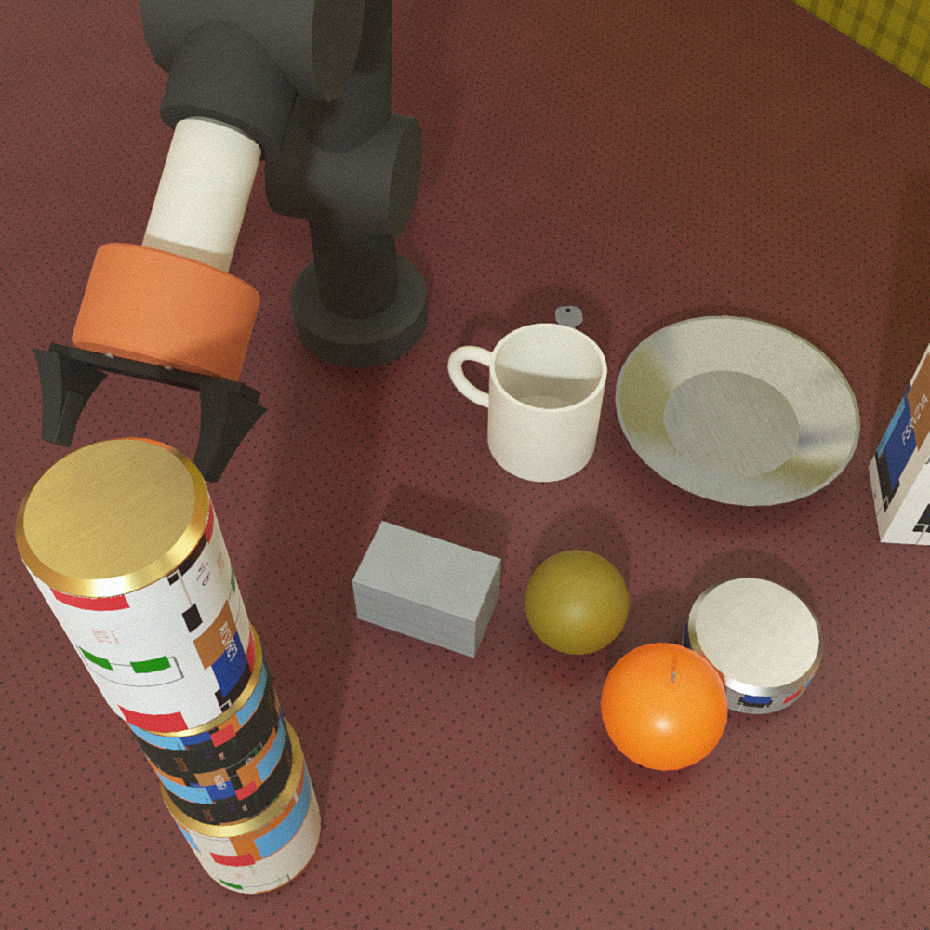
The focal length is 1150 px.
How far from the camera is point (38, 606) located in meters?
0.77

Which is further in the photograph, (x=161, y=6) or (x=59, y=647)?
(x=59, y=647)

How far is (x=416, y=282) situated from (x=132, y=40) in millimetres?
472

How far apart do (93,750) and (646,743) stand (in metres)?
0.34

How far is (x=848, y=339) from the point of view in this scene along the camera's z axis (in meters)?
0.92

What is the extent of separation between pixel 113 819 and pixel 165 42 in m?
0.44

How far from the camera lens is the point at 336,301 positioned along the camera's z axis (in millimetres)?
869

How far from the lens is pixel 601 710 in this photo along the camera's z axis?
73.1cm

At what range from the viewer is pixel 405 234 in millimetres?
984

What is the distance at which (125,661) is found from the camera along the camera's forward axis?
1.372 feet

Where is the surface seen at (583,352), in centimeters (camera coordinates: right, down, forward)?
(8.4, -8.0, 81.8)

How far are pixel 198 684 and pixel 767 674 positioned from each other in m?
0.39

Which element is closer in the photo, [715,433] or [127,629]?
[127,629]

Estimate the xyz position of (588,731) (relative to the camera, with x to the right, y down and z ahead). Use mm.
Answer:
(77, 168, 722)

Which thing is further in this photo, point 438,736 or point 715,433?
point 715,433

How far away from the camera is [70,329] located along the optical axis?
0.92m

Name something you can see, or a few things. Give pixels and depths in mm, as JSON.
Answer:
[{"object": "plate", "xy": [737, 410], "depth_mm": 868}, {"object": "ball", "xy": [577, 602], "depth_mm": 705}]

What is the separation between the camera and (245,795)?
55.0cm
